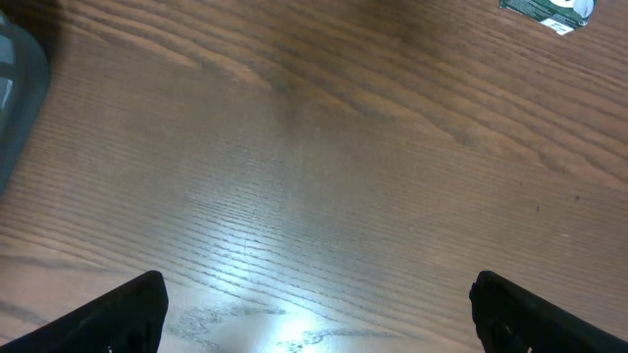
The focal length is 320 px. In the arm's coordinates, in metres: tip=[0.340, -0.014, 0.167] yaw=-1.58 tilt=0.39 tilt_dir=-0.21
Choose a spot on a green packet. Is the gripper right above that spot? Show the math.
Green packet: at (563, 15)
Spot straight below the gripper: (297, 202)
Error right in the picture ≈ 0.207 m
Error up in the picture ≈ 0.153 m
Picture right, in the arm's axes = (cos(yaw), sin(yaw)) = (cos(-1.58), sin(-1.58)) = (-0.009, -1.000)
Picture up, in the arm's axes = (-sin(yaw), cos(yaw)) = (1.000, -0.009)
Move = error right * picture right + error up * picture up = 0.207 * (-0.009, -1.000) + 0.153 * (1.000, -0.009) = (0.151, -0.208) m
Target = tip + move = (0.340, -0.014) + (0.151, -0.208) = (0.491, -0.222) m
Distance to move = sqrt(0.151^2 + (-0.208)^2) = 0.257 m
Lined up (within 0.02 m)? 0.257 >= 0.02, so no
